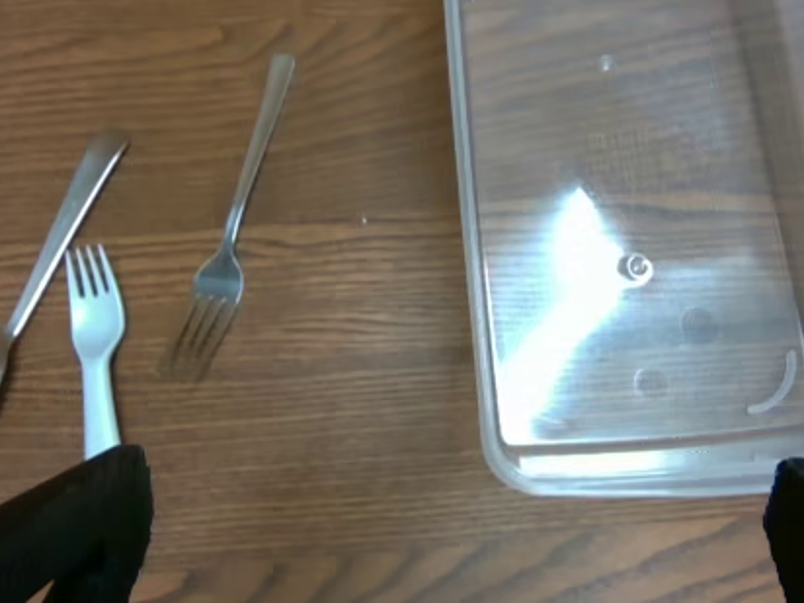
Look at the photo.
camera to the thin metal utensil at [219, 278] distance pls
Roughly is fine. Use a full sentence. The scene depth at the thin metal utensil at [219, 278] is 0.32 m.
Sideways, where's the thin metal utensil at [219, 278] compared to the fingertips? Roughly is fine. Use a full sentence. Lining my fingers up with the thin metal utensil at [219, 278] takes a sideways move of 0.12 m to the left.
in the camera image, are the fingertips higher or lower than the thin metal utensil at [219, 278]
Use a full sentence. The fingertips are lower in the camera image.
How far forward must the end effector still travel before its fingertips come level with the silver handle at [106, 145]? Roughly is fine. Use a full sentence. The along-axis distance from the fingertips to the silver handle at [106, 145] works out to 0.26 m.
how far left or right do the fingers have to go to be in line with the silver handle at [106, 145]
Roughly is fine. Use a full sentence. I need to move sideways to line up with the silver handle at [106, 145], and the move is 0.19 m to the left.
